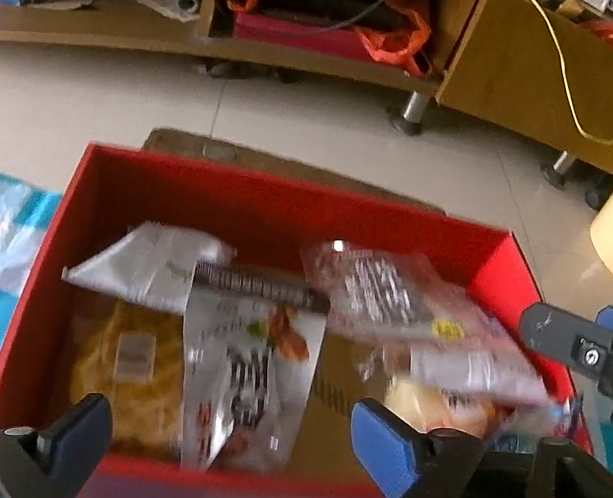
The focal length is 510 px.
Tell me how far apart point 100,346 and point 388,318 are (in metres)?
0.141

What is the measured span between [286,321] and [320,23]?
0.709 meters

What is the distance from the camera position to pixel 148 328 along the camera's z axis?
0.234 m

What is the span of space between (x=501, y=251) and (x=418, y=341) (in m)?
0.138

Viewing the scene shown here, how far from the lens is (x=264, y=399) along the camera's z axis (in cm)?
19.5

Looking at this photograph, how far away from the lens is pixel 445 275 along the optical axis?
0.357 meters

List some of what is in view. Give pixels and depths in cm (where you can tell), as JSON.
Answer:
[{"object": "clear red-printed packet", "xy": [386, 293]}, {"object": "silver bag", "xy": [148, 266], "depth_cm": 22.4}, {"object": "red box", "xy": [271, 211], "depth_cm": 30.9}]

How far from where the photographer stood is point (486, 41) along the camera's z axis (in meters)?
0.741

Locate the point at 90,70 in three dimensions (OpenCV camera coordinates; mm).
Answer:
(-389, -341, 848)

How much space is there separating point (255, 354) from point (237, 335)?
0.038 ft

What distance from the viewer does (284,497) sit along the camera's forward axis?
171 millimetres

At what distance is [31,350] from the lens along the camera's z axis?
0.188 metres

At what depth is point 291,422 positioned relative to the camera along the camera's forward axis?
19.9 centimetres

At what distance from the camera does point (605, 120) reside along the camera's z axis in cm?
80.6

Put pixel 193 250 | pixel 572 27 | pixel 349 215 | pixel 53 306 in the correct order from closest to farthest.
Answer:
1. pixel 53 306
2. pixel 193 250
3. pixel 349 215
4. pixel 572 27

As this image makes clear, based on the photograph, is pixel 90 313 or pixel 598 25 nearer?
pixel 90 313

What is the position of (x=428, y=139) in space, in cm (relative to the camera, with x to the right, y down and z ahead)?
(24.6, -22.0, 98.6)

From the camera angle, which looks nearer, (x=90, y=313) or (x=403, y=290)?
(x=90, y=313)
